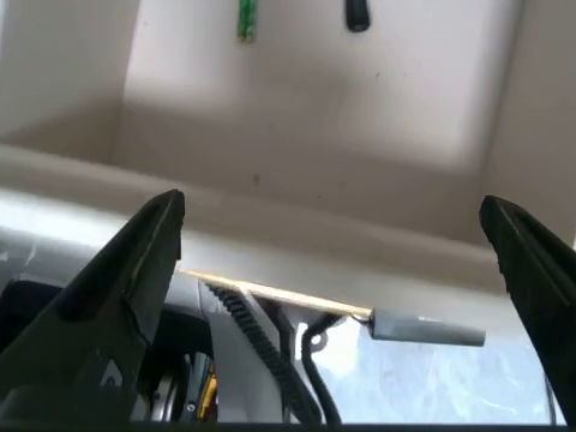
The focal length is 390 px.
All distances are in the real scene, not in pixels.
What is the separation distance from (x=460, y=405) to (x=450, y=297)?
0.690 metres

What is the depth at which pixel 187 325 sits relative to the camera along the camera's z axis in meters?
0.519

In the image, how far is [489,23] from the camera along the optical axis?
1.135 feet

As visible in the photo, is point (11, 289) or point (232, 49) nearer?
point (232, 49)

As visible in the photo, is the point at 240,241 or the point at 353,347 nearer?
the point at 240,241

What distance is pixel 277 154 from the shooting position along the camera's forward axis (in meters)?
0.361

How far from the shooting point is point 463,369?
73.4cm

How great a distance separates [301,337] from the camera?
2.422 feet

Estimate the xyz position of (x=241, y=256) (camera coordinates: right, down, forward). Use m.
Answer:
(-0.023, 0.020, 0.201)

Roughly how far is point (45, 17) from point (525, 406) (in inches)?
36.34

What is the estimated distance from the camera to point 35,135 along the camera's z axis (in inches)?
10.35

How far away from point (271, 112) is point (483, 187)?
20.2 centimetres

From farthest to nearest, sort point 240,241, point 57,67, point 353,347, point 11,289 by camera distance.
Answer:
point 353,347, point 11,289, point 57,67, point 240,241

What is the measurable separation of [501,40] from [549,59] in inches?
3.11

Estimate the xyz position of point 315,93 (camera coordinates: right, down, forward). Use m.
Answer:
(0.025, -0.112, 0.357)

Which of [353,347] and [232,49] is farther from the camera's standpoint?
[353,347]

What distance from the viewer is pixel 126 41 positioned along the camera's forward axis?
346 mm

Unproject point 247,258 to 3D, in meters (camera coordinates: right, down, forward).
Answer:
(-0.020, 0.022, 0.201)

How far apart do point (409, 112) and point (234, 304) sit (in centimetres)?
30.7

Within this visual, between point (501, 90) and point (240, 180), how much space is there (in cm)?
24.6

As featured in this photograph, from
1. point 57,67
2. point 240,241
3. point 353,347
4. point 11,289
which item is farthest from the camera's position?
point 353,347

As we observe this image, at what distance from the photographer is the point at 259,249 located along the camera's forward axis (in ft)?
0.651

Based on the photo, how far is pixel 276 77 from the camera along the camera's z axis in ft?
1.175
